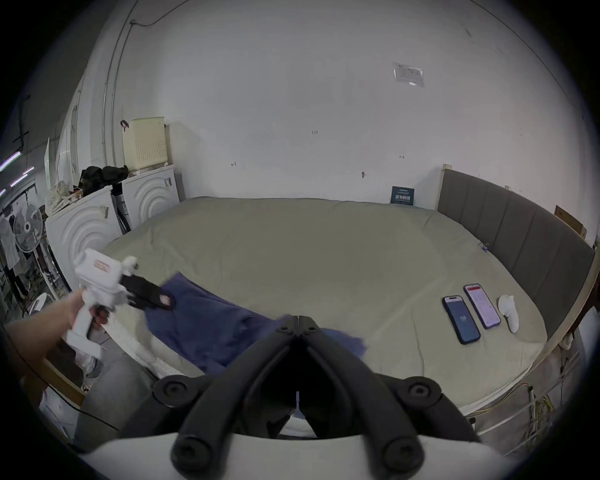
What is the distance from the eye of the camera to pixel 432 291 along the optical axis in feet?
1.283

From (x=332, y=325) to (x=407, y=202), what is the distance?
1166 millimetres

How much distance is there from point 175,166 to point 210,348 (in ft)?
5.817

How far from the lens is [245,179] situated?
51.16 inches

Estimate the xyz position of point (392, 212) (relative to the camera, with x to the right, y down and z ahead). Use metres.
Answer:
(0.536, -0.162, 0.941)

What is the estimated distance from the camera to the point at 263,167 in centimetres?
123.1

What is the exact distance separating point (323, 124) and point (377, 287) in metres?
1.071

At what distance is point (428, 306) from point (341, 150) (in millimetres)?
1059

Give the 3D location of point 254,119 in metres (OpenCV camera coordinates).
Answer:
(-0.327, -0.873, 1.066)

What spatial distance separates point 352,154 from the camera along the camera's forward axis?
3.524 feet

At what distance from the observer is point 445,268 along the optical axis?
45.6 centimetres

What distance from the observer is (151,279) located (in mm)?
441

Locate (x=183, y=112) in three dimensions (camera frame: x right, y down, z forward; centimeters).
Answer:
(-103.6, -113.7, 108.1)

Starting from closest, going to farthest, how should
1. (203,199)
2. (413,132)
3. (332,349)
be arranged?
(332,349) < (413,132) < (203,199)

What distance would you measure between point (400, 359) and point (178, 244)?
0.830 metres

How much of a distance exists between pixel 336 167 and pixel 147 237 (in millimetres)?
1235

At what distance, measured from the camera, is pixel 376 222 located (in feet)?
2.649

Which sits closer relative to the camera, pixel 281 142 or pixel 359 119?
pixel 359 119

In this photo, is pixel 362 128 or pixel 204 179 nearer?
pixel 362 128

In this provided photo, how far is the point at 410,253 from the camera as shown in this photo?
0.550 m

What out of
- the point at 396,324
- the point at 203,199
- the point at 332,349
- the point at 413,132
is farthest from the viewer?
the point at 203,199

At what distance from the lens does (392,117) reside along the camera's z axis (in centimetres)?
89.2

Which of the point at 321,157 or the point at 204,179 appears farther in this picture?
the point at 204,179
